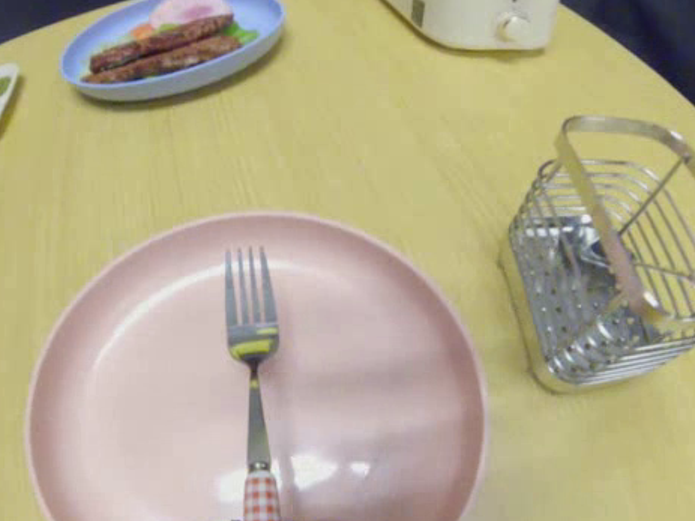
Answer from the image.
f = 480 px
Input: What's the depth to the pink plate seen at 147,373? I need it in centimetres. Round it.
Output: 21 cm
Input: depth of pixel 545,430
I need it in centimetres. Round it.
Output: 21 cm
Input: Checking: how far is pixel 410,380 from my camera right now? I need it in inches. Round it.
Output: 8 in
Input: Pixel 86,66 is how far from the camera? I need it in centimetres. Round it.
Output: 35 cm
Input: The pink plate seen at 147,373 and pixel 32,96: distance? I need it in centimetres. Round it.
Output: 35 cm
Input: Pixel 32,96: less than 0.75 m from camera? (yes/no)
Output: Yes
